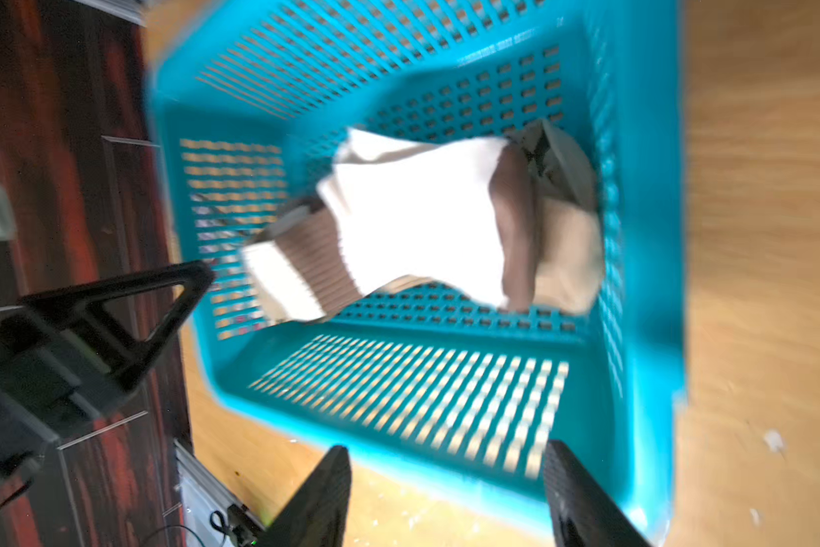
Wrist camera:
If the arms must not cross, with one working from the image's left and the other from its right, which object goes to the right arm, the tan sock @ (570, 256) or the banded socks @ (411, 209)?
The tan sock
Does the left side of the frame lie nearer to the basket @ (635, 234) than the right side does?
No
